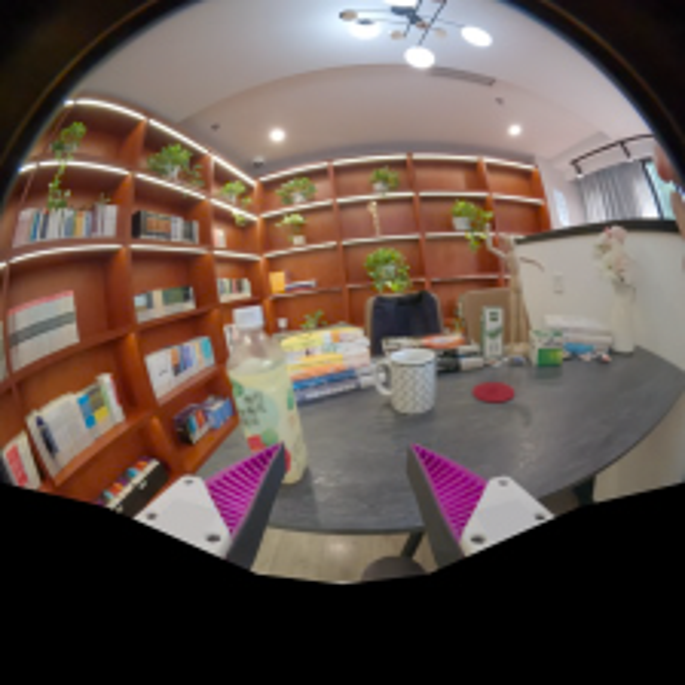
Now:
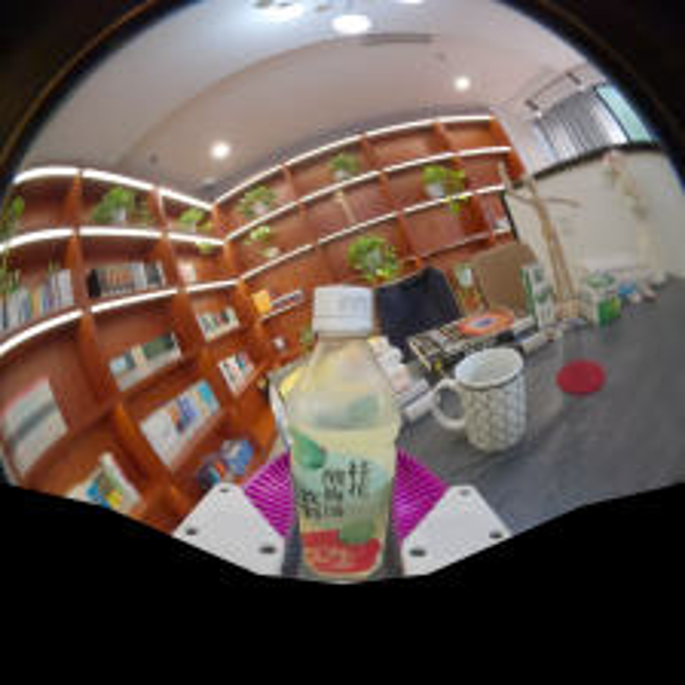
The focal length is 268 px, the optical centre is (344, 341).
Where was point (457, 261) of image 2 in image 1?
[461, 293]
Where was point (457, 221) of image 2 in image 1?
[473, 257]
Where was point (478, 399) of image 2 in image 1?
[397, 372]
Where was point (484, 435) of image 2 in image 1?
[399, 399]
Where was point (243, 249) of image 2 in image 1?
[273, 230]
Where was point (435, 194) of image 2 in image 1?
[460, 227]
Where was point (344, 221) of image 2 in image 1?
[370, 230]
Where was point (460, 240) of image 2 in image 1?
[470, 274]
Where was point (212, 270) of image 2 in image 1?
[240, 241]
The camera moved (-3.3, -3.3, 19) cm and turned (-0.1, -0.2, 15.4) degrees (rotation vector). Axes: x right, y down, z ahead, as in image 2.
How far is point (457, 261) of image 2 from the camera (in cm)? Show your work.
Match in image 1: (461, 293)
Lens distortion: too large to triangulate
Depth by eye ≈ 235.9 cm
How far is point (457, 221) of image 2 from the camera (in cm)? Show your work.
Match in image 1: (473, 257)
Lens distortion: too large to triangulate
Depth by eye ≈ 224.9 cm
